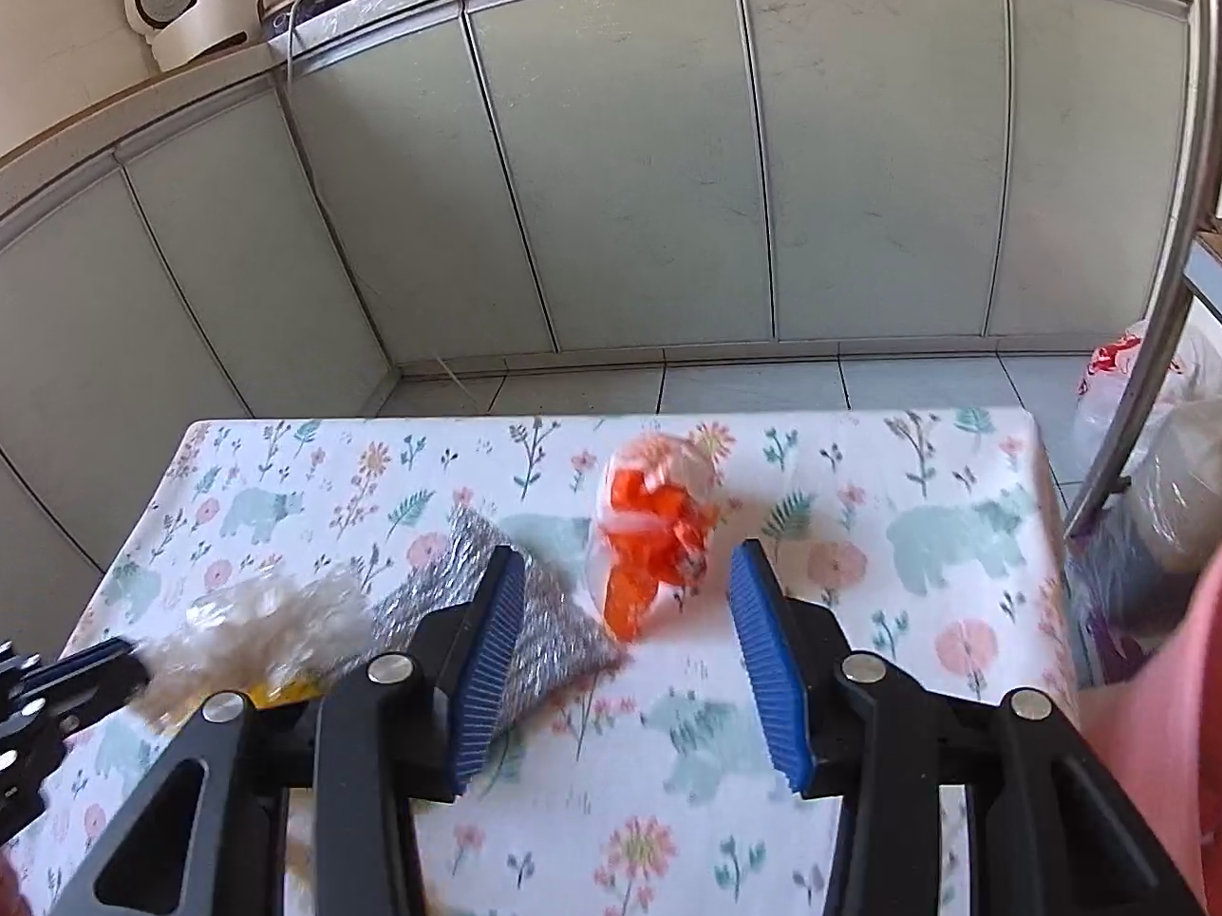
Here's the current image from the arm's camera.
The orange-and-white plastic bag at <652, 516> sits 18.2 centimeters from the camera.
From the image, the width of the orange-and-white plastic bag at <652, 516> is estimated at 3.7 centimeters.
